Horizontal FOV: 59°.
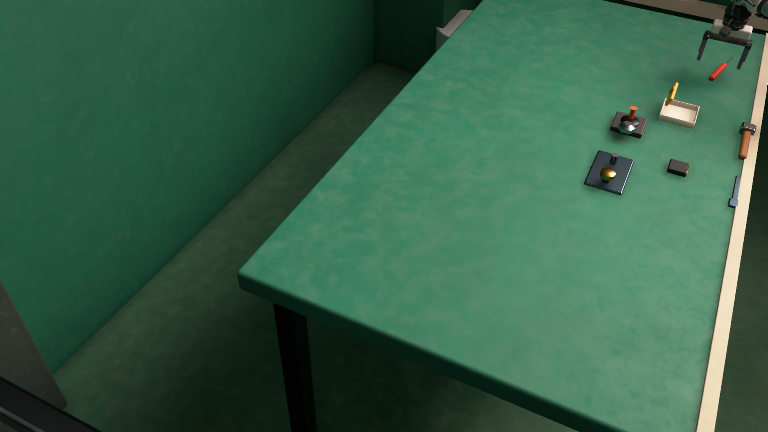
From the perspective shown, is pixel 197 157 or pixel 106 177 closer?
pixel 106 177

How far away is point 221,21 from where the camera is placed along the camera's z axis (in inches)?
97.63

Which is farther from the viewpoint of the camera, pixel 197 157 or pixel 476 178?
pixel 197 157

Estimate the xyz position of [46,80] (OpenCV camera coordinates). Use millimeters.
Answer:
(-931, -374, 1870)

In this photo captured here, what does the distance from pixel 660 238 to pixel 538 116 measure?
549mm

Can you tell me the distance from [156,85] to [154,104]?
6.5 cm

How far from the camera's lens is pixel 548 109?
6.647ft

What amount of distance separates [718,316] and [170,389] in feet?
5.457

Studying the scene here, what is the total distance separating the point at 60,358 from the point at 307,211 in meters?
1.186

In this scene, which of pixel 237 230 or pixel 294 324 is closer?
pixel 294 324

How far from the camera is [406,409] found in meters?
2.199

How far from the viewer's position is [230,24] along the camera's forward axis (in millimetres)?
2534

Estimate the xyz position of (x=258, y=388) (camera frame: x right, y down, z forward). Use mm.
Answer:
(-416, 571, 2247)

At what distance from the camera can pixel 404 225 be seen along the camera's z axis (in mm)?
1644

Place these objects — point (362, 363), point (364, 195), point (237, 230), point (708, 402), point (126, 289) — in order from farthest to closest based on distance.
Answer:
point (237, 230), point (126, 289), point (362, 363), point (364, 195), point (708, 402)

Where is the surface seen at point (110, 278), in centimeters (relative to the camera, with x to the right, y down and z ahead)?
(-95.8, 21.9, 237.7)

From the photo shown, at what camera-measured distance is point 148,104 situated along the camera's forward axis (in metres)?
2.270

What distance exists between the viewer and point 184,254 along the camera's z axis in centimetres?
269.2

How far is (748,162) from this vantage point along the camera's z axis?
183.9 cm

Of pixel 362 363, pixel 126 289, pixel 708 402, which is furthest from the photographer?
pixel 126 289

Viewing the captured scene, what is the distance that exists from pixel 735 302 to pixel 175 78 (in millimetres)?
2210

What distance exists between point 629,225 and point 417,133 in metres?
0.626

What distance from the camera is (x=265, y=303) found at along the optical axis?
8.250 ft
